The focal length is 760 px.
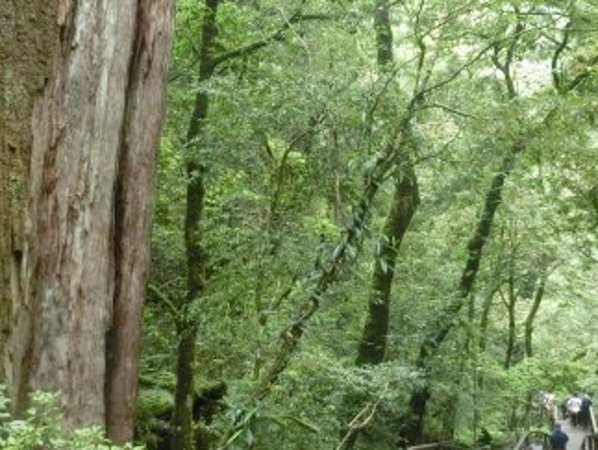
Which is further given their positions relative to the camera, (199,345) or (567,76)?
(567,76)

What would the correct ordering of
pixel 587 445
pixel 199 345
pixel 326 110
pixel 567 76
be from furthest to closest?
pixel 587 445 > pixel 567 76 > pixel 199 345 > pixel 326 110

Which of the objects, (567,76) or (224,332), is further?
(567,76)

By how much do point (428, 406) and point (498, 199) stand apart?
6078 mm

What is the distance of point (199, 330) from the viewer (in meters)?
8.23

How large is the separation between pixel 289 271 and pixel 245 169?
131cm

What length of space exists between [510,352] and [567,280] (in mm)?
2948

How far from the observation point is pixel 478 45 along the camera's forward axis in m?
10.7

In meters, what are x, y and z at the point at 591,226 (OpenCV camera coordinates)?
(5.02, 0.03, 13.13)

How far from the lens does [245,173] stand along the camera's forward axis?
28.3 feet

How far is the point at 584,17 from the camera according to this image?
9.84 meters

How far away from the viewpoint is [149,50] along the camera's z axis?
6.17 meters

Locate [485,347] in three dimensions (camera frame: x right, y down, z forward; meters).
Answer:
(5.65, 3.70, 23.02)

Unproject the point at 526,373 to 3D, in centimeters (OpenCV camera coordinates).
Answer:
(579, 377, 1938)

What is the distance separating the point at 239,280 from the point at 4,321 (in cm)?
386

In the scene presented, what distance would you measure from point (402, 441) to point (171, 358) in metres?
7.01

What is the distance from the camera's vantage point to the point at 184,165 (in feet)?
30.1

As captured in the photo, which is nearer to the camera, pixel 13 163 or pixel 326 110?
pixel 13 163

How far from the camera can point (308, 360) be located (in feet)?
25.2

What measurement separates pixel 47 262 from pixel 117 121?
4.40ft

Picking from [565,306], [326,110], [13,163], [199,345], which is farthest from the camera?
[565,306]

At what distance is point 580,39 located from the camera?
11.1 metres

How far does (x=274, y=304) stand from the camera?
7.91 metres
